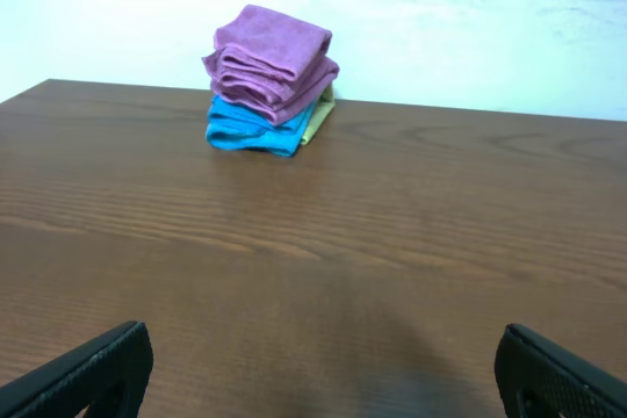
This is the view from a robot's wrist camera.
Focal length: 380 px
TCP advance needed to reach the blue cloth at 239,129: 376 millimeters
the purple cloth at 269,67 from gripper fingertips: 364 millimeters
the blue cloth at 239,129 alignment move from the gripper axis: 97 millimeters left and 40 millimeters down
